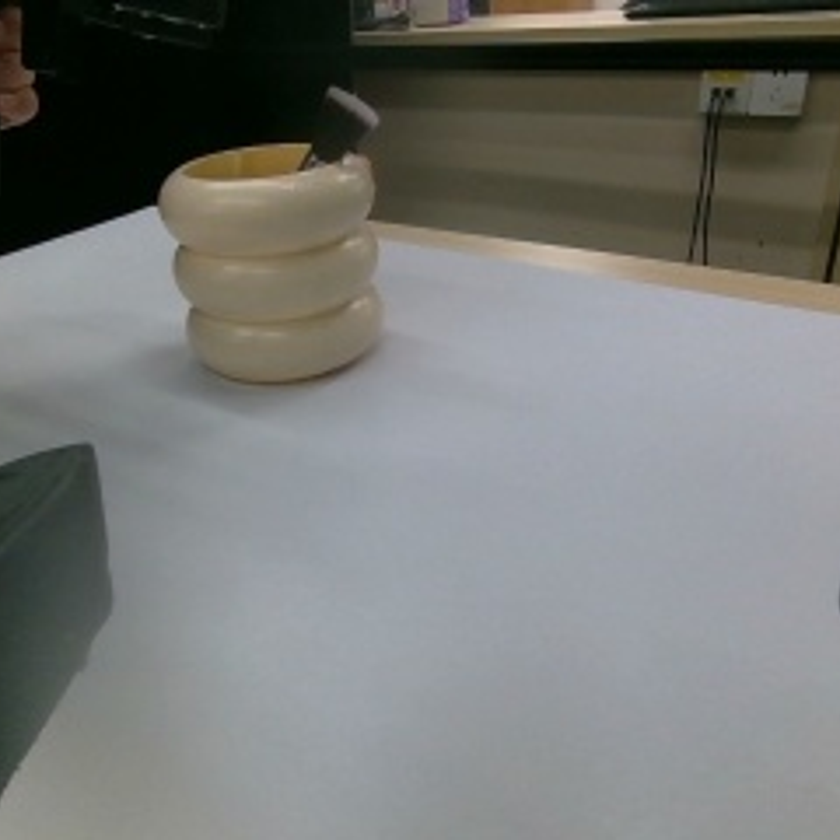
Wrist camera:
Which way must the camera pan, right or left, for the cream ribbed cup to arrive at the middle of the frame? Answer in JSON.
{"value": "left"}
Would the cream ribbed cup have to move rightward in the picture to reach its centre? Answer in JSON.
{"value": "yes"}
